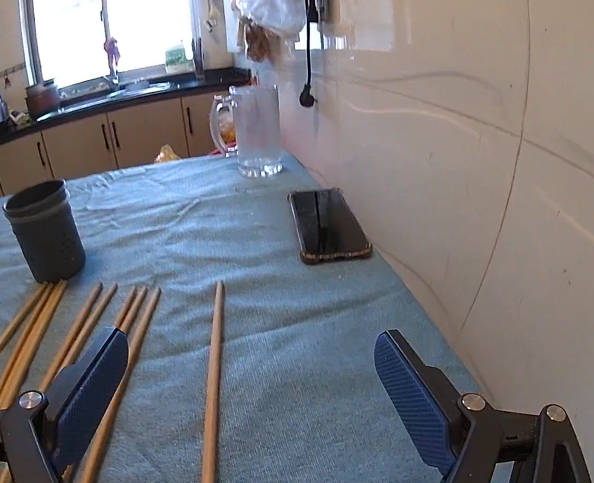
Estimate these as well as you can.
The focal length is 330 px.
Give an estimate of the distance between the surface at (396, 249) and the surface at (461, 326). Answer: 18.5 cm
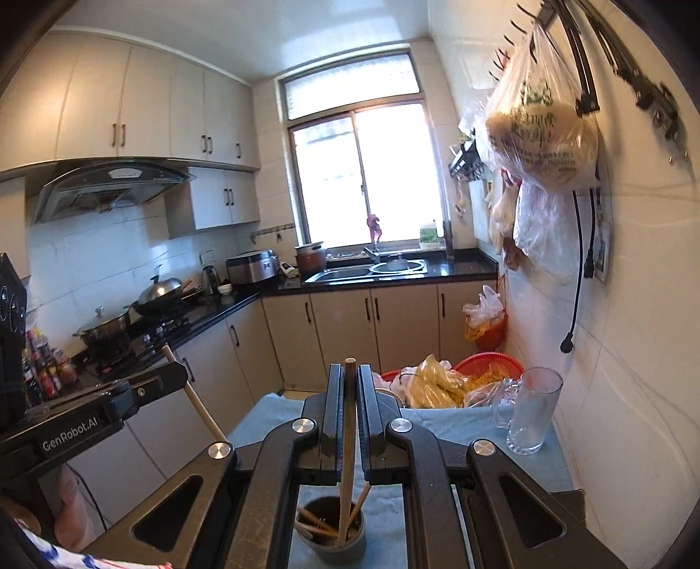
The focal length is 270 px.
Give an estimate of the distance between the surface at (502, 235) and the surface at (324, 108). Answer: 181.4 cm
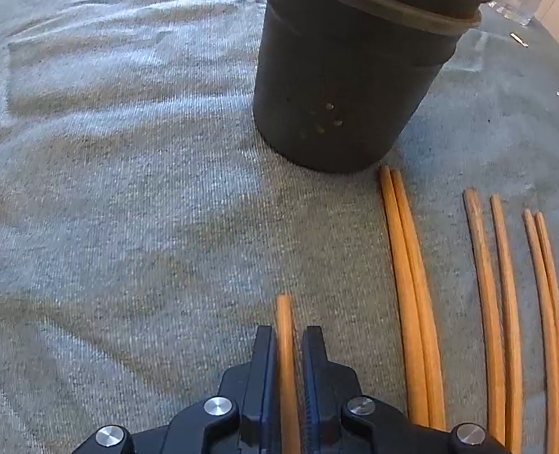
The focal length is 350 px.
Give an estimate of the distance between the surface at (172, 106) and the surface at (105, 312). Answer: 10.6 cm
